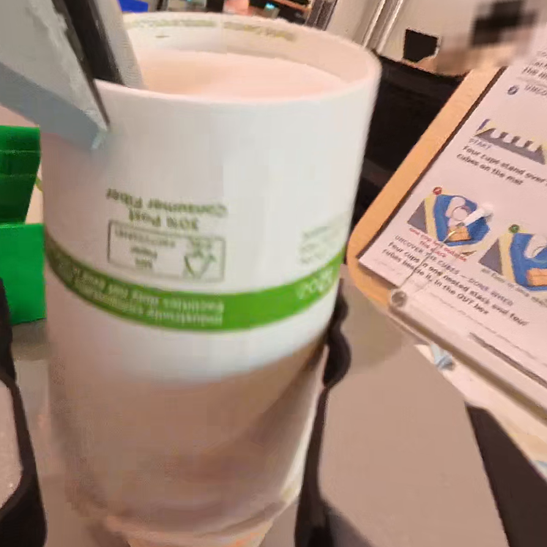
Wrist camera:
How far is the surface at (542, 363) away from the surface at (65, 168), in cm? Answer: 37.3 centimetres
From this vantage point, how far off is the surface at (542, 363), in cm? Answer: 37.8 centimetres
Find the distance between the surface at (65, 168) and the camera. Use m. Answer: 0.083 metres
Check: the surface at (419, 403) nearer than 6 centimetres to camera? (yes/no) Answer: No
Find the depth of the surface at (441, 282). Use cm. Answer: 42.2 centimetres
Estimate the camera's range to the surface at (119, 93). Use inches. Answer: 2.9 inches
